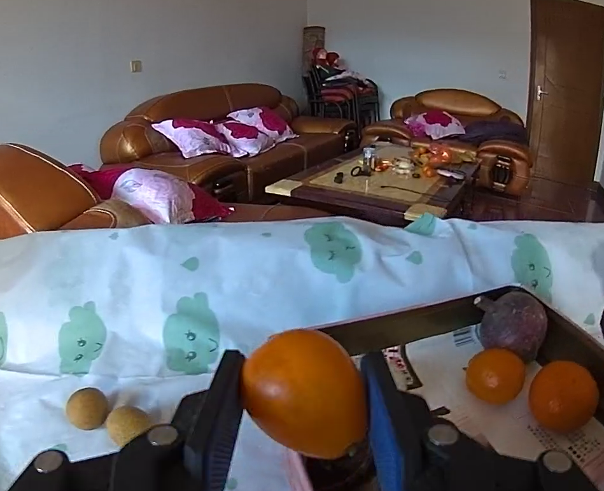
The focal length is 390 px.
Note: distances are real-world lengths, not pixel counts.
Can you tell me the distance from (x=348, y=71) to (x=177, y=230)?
417.8cm

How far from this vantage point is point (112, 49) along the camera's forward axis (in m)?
2.226

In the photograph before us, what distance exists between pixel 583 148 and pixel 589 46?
1.156 meters

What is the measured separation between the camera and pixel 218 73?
317.6 cm

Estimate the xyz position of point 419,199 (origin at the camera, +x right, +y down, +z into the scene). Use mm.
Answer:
(486, -192, 1556)

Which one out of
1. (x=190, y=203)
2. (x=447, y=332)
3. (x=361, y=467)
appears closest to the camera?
(x=361, y=467)

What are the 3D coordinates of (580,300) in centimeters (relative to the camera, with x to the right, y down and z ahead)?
(25.0, 4.6, 28.1)

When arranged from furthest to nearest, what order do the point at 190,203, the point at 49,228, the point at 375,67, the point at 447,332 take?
the point at 375,67
the point at 190,203
the point at 49,228
the point at 447,332

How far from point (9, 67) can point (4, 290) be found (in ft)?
7.387

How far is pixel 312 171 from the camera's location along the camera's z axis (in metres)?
1.929

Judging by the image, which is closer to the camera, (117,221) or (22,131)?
(117,221)

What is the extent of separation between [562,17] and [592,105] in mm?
1002

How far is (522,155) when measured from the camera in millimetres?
2825

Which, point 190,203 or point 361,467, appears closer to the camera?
point 361,467

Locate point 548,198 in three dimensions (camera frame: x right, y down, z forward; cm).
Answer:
(232.6, -47.1, 314.1)

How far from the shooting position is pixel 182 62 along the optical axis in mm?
2800

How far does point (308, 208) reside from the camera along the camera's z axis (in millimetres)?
1609

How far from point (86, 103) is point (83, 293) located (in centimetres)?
246.8

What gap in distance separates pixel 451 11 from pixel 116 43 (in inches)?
131.25

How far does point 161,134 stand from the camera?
7.560 ft

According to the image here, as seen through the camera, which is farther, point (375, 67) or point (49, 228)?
point (375, 67)

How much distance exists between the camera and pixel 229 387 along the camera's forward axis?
9.6cm

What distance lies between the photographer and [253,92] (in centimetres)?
328.5
